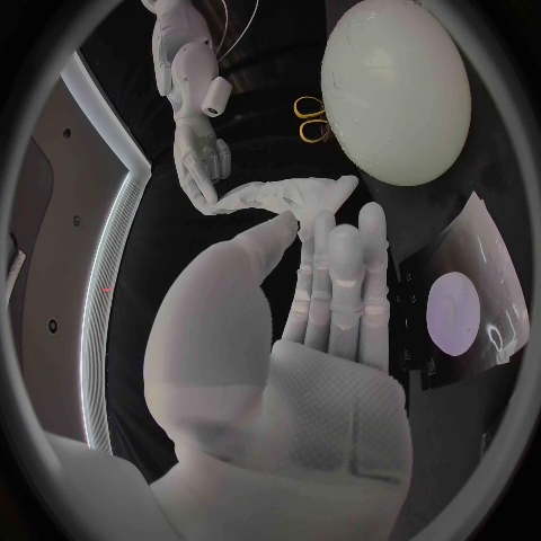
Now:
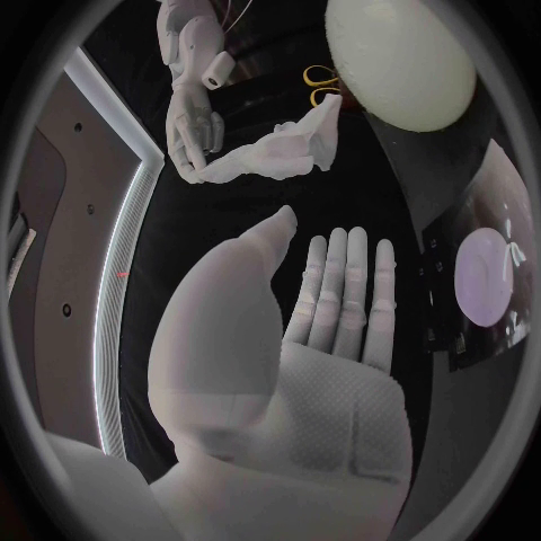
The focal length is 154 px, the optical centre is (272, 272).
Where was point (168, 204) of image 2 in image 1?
[154, 218]
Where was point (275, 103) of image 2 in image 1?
[263, 120]
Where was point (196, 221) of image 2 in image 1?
[182, 238]
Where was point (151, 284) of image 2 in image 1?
[136, 300]
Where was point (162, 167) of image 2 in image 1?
[149, 178]
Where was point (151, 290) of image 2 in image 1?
[137, 306]
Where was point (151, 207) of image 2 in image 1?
[137, 220]
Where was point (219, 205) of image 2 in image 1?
[205, 223]
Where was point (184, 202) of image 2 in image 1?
[170, 217]
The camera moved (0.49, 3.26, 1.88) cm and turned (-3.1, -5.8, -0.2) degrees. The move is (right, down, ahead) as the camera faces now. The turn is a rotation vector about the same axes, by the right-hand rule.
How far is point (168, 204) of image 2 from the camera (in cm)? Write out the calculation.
Match in image 1: (154, 218)
Lens distortion: too large to triangulate
Depth ≈ 92.1 cm
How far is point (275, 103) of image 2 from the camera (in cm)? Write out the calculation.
Match in image 1: (263, 120)
Lens distortion: too large to triangulate
Depth ≈ 77.6 cm
